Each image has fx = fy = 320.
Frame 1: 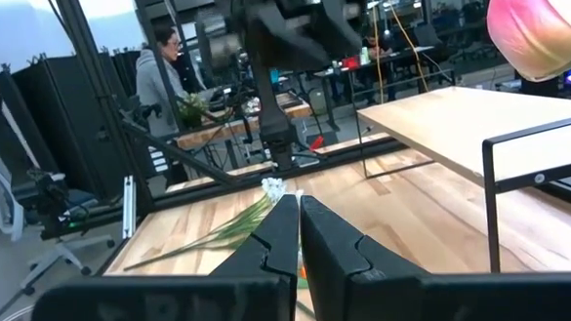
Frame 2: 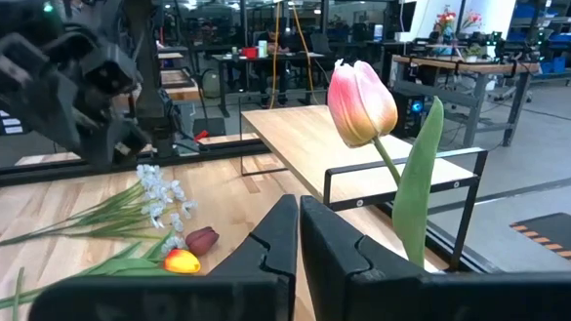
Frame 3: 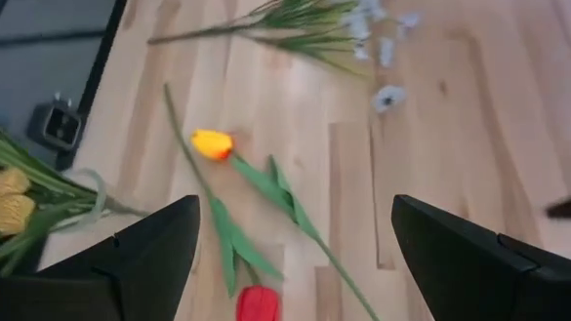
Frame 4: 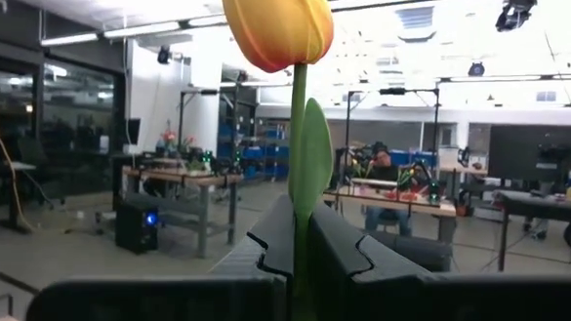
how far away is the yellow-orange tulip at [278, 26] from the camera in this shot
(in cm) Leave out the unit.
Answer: 9
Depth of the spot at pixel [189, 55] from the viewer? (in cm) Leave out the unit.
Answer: 517
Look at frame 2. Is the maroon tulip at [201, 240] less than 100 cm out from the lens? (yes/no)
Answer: Yes.
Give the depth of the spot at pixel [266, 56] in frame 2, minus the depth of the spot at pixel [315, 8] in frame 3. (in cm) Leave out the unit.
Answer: 338
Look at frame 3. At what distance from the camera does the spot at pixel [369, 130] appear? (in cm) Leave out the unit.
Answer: 35
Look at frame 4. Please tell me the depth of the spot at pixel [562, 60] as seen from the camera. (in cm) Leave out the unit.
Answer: 428
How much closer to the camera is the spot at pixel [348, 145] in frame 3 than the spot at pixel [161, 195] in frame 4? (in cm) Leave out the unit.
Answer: 328
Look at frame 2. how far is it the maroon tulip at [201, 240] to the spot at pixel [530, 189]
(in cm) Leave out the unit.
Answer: 288
